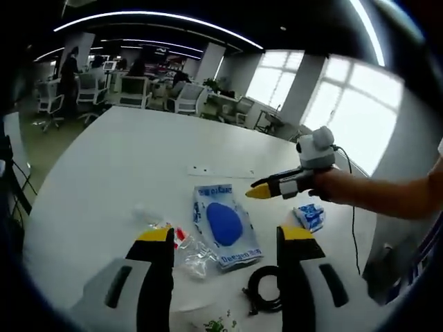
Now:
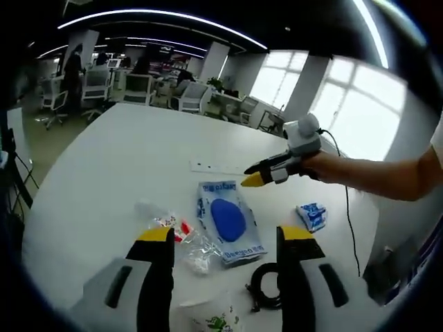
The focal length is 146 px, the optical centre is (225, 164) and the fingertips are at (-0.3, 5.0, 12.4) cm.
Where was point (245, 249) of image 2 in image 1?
[242, 252]
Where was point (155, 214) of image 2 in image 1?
[151, 219]
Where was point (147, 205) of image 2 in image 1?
[143, 210]
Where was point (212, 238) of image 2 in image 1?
[209, 243]
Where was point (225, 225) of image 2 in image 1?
[221, 230]
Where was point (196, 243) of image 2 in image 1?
[191, 249]
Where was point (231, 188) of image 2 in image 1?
[227, 191]
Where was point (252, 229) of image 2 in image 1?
[248, 232]
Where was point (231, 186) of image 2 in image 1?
[227, 189]
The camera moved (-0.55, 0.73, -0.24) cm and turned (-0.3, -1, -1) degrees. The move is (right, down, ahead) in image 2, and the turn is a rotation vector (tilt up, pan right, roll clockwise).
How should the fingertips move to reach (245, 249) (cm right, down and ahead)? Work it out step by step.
In image 1: (242, 252)
Lens distortion: too large to triangulate
Estimated depth ≈ 25.1 cm
Right of the camera ≈ 3.9 cm
Down from the camera ≈ 16.7 cm
From the fingertips = (right, down, depth) − fingertips = (3.9, 16.7, 25.1) − (-0.3, 5.0, 12.4) = (4.2, 11.7, 12.7) cm
Would closing now pinch that exact spot? no
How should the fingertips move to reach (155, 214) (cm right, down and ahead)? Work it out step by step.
In image 1: (151, 219)
Lens distortion: too large to triangulate
Estimated depth ≈ 21.1 cm
Right of the camera ≈ -11.6 cm
Down from the camera ≈ 8.2 cm
From the fingertips = (right, down, depth) − fingertips = (-11.6, 8.2, 21.1) − (-0.3, 5.0, 12.4) = (-11.3, 3.2, 8.7) cm
Would closing now pinch that exact spot? no
